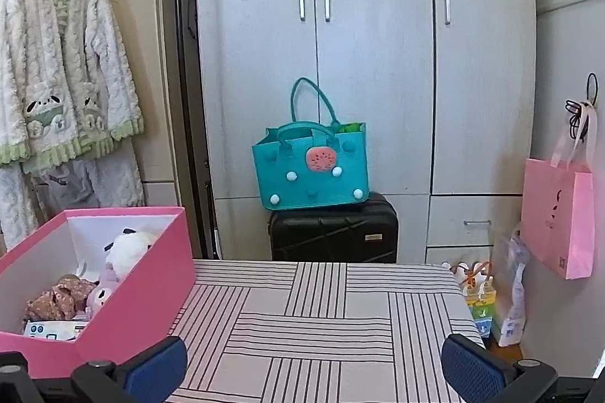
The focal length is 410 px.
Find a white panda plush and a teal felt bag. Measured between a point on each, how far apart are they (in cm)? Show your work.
White panda plush: pixel (128, 246), depth ~ 48.4 cm
Teal felt bag: pixel (310, 164), depth ~ 107.1 cm
Offset across the image ~ 31.3 cm
Depth offset = 107.1 - 48.4 = 58.7 cm
Straight-line distance = sqrt(offset across the image**2 + depth offset**2) = sqrt(31.3**2 + 58.7**2) = 66.5 cm
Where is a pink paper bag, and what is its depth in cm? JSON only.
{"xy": [559, 187], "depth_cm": 92.1}
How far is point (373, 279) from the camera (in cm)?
56.7
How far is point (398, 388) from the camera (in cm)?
38.0
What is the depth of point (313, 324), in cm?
48.1
